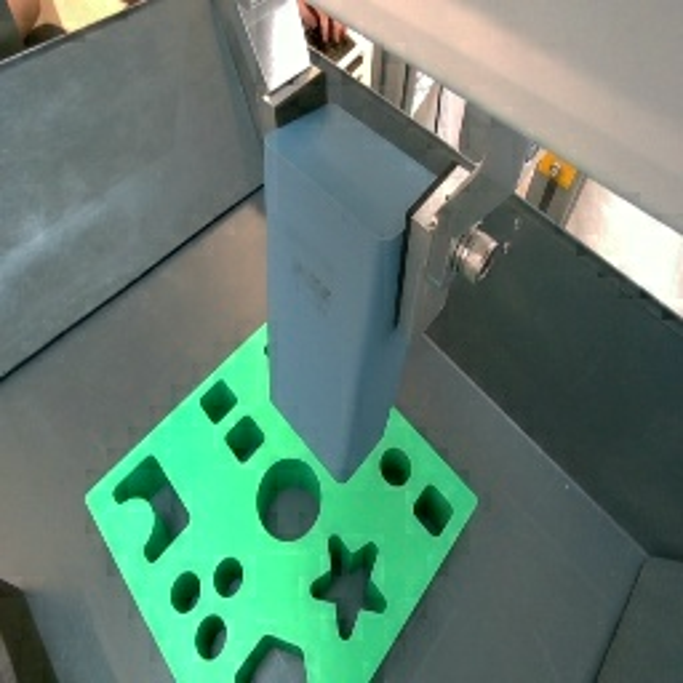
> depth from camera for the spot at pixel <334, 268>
12.3 cm.
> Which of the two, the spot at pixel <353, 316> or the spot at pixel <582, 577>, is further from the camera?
The spot at pixel <582, 577>.
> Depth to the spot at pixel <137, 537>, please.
32.1 cm.
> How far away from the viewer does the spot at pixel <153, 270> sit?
50.7 cm.
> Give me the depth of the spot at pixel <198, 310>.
48.2 cm.
